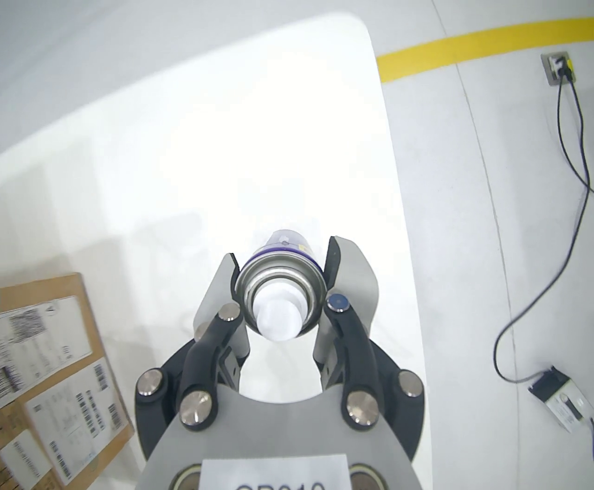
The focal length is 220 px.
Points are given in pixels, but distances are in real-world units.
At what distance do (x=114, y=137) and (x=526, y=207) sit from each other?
42.92 inches

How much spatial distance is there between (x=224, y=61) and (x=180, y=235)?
0.606ft

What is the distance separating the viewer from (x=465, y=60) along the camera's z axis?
0.710m

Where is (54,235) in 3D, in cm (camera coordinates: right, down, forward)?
(-29.7, -0.3, 26.2)

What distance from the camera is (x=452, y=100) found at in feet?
2.363

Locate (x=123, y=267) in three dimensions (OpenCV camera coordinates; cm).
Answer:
(-19.6, 3.5, 25.4)

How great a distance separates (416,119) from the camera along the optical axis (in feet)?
2.411

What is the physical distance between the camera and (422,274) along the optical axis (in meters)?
0.752

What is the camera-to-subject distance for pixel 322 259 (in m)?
0.225

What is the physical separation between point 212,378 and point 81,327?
29.7 centimetres

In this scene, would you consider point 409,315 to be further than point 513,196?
No

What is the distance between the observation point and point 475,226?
28.67 inches

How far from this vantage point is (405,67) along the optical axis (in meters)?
0.737

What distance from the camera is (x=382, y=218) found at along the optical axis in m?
0.214

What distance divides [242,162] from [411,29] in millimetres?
963

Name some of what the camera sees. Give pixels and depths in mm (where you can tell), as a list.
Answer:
- cable (566,138)
- spray can (279,288): 88 mm

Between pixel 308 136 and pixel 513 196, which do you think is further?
pixel 513 196
